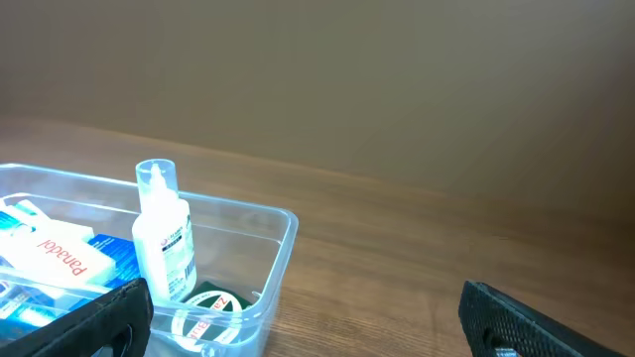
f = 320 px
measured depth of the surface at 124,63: 62.2 cm.
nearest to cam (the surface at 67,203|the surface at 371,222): The surface at 67,203.
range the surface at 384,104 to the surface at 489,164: 21.1 cm.
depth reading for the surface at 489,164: 55.6 cm.
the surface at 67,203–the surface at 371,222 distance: 37.6 cm.
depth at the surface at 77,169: 54.1 cm.
